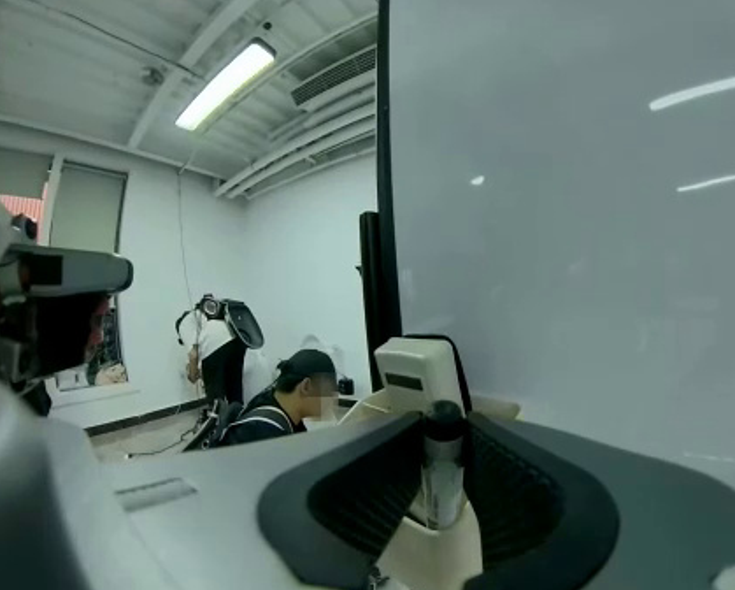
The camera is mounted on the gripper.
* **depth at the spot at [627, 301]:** 108 millimetres
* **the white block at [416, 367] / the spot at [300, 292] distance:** 3134 millimetres
